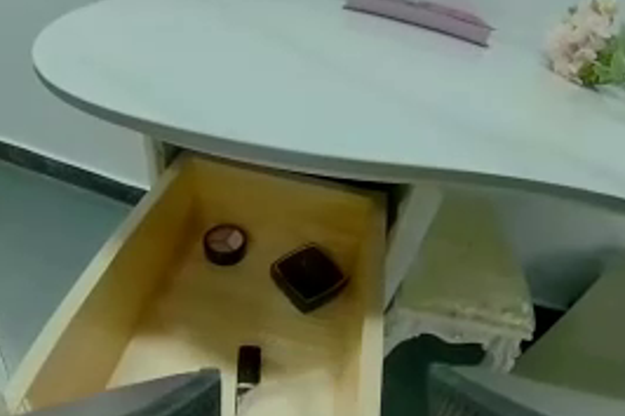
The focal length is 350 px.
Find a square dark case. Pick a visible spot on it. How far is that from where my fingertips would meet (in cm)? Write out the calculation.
Where the fingertips would meet: at (348, 364), depth ≈ 11.0 cm
Square dark case: at (306, 278), depth ≈ 36.6 cm
Ahead = object depth - fingertip depth = 36.6 - 11.0 = 25.6 cm
Right of the fingertips ≈ -2.6 cm
Down from the fingertips ≈ 2.8 cm
Straight-line distance = sqrt(ahead^2 + right^2 + down^2) = sqrt(25.6^2 + (-2.6)^2 + 2.8^2) = 25.9 cm
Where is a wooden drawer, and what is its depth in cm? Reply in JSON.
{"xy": [130, 316], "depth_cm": 28.4}
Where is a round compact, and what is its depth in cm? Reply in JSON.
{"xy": [224, 245], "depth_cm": 38.4}
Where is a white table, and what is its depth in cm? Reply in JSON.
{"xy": [280, 85], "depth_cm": 21.7}
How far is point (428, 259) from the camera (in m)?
0.60
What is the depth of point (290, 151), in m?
0.16
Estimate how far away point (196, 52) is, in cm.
24.6
